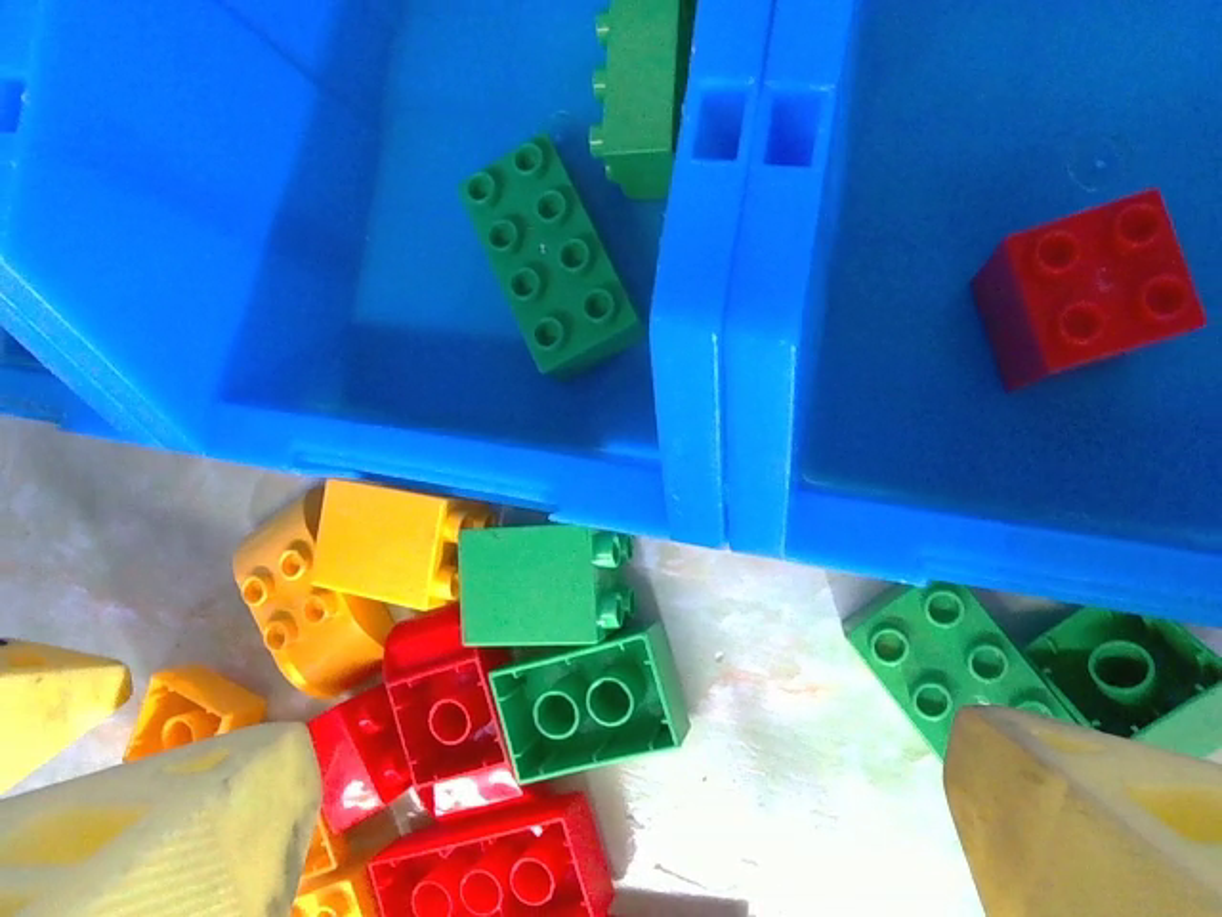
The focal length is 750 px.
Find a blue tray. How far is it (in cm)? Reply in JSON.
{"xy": [974, 123], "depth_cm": 20.3}
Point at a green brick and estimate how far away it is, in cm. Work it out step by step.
Position in the image: (575, 314)
Endpoints: (498, 160), (597, 361)
Size in pixels = √((597 − 498)² + (361 − 160)²) = 224 px
True size ≈ 6.6 cm
Depth = focal length × true size / size in pixels = 750 × 6.6 / 224 = 22.1 cm
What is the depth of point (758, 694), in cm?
21.3
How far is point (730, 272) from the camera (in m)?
0.108
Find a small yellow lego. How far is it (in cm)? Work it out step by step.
Position in the image: (388, 543)
Endpoints: (320, 534), (456, 558)
Size in pixels = √((456 − 320)² + (558 − 534)²) = 138 px
True size ≈ 4.1 cm
Depth = focal length × true size / size in pixels = 750 × 4.1 / 138 = 22.3 cm
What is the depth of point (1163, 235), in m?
0.155
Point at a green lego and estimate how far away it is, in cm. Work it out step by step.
Position in the image: (930, 640)
Endpoints: (908, 716), (1003, 636)
Size in pixels = √((1003 − 908)² + (716 − 636)²) = 124 px
True size ≈ 3.0 cm
Depth = focal length × true size / size in pixels = 750 × 3.0 / 124 = 18.1 cm
